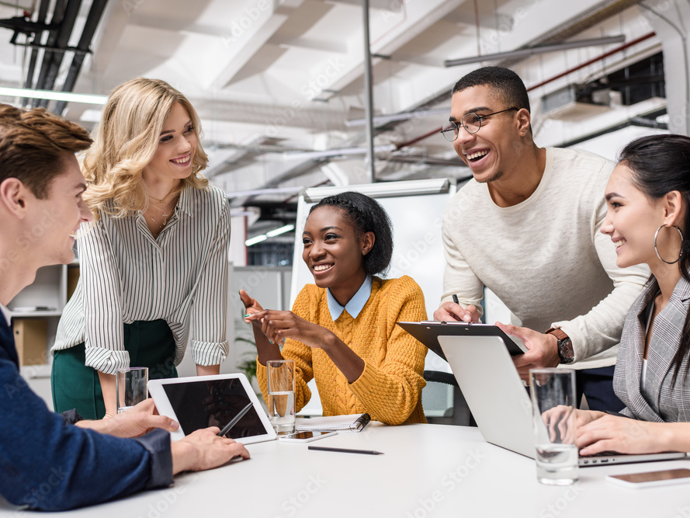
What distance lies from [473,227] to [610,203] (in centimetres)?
73

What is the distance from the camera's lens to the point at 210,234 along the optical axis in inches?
77.2

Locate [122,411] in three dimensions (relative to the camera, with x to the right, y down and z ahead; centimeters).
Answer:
(-48, 33, 138)

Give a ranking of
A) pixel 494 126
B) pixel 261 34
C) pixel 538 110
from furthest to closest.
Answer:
1. pixel 538 110
2. pixel 261 34
3. pixel 494 126

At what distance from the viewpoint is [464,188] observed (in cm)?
235

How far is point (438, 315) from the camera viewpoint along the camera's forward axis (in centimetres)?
184

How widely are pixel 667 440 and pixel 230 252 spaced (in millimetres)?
11798

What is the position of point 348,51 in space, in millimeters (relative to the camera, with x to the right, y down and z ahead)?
(40, -2649, 8234)

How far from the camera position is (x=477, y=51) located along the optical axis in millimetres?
7817

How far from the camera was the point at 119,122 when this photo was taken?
71.0 inches

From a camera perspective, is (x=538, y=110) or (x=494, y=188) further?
(x=538, y=110)

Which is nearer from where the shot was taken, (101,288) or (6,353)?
(6,353)

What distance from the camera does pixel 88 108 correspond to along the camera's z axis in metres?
8.26

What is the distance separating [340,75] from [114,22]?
2.85 metres

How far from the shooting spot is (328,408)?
204 cm

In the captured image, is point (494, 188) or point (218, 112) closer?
point (494, 188)

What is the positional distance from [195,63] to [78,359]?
7525mm

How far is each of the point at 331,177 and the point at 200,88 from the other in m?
2.40

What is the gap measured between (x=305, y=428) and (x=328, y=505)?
706 millimetres

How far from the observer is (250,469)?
120cm

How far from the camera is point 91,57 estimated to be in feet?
25.9

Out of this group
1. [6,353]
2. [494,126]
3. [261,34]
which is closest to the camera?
[6,353]

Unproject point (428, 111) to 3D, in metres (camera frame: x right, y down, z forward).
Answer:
(0.98, -1.73, 7.56)
